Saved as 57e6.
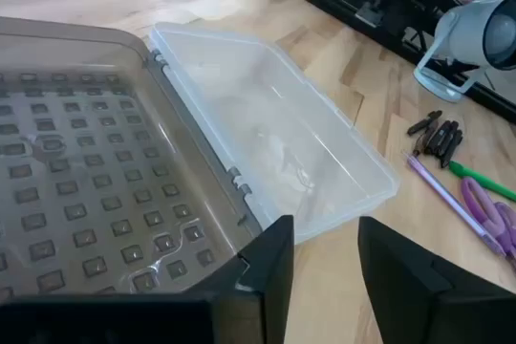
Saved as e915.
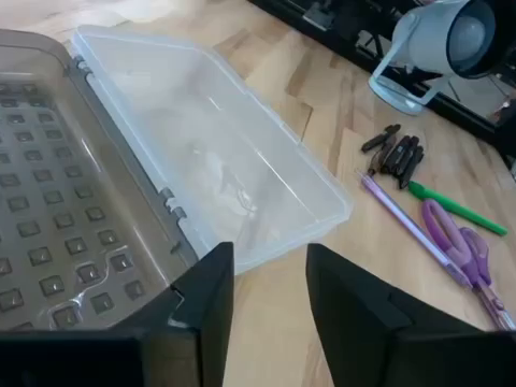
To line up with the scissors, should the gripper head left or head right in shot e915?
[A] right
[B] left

[A] right

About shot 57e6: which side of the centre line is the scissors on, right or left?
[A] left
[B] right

[B] right

